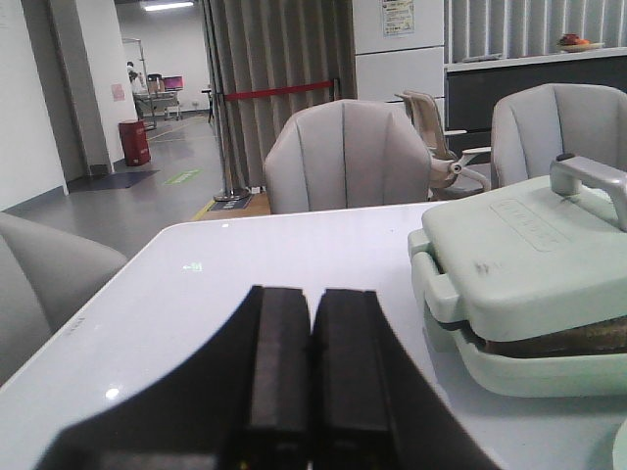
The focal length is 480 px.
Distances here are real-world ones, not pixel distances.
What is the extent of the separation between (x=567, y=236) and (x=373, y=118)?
3.577 feet

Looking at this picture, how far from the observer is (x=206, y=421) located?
2.63 inches

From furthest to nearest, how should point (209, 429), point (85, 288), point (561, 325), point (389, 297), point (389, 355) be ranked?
point (85, 288) > point (389, 297) > point (561, 325) > point (389, 355) > point (209, 429)

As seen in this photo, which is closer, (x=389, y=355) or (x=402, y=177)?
(x=389, y=355)

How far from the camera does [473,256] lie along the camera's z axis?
408 mm

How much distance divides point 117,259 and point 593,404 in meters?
0.669

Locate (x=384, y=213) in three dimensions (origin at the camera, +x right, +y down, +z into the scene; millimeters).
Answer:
(129, 1, 886)

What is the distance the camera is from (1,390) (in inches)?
18.45

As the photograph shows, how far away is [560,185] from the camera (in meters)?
0.451

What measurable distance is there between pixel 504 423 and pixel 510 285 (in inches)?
4.22

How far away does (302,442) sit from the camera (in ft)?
0.236

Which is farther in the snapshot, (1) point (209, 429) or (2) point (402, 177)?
(2) point (402, 177)

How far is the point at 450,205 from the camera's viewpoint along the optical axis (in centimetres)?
52.7

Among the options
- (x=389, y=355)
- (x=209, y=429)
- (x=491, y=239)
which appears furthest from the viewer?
(x=491, y=239)

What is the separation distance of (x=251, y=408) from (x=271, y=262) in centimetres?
64.4

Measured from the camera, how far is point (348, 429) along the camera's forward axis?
70 millimetres

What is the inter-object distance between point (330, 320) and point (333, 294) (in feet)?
0.039

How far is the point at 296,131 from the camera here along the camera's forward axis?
56.86 inches

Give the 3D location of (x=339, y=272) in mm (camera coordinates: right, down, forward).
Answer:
(34, 82, 658)

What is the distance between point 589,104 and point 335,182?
28.72 inches

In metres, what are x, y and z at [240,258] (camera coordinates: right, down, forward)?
(-0.114, 0.070, 0.739)

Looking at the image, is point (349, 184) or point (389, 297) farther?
point (349, 184)

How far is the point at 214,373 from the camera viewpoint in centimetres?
7.9
